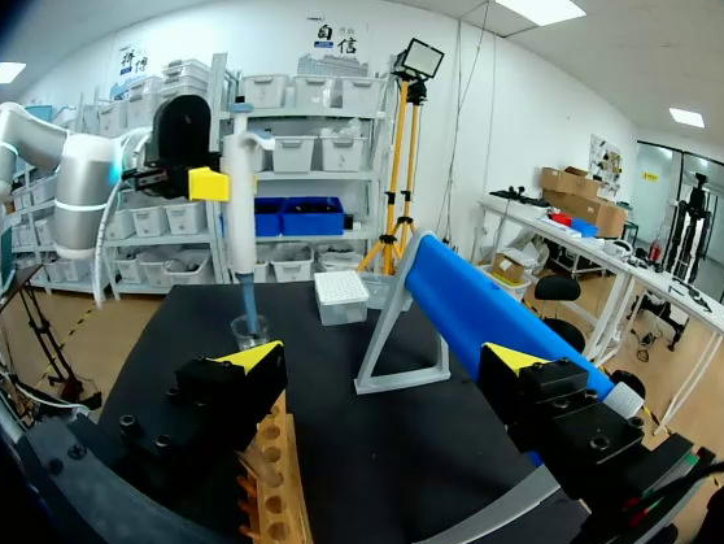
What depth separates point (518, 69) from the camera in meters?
2.012

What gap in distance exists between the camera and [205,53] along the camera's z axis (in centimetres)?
148.0

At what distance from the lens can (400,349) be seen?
51.8 centimetres

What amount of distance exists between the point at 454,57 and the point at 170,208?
9.085ft

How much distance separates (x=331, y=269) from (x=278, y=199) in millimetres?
770

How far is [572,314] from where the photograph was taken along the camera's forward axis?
1.855 m

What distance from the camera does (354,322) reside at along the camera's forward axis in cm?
59.9

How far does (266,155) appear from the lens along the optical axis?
164.9cm

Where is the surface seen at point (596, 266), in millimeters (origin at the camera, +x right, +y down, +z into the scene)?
(2785, 3, 2392)

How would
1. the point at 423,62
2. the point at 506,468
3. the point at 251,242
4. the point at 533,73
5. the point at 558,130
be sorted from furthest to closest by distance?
the point at 558,130 > the point at 533,73 > the point at 423,62 > the point at 506,468 > the point at 251,242

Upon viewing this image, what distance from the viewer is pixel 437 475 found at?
10.88 inches

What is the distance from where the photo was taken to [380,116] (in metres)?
1.571

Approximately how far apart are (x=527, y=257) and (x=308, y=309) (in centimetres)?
249.0

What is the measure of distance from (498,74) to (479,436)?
3099 mm

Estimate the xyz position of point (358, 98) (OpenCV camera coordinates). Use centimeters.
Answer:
(-4.1, -112.0, 151.9)

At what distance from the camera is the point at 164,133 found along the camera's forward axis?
0.202m

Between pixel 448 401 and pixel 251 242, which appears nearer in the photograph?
pixel 251 242

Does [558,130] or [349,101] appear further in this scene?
[558,130]

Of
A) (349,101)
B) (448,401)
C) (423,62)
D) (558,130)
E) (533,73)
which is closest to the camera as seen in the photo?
(448,401)

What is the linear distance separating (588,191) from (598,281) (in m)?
1.143

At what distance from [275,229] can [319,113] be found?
805 millimetres

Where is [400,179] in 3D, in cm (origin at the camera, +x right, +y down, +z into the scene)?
(32.8, -80.1, 227.4)

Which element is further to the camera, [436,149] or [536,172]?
[536,172]
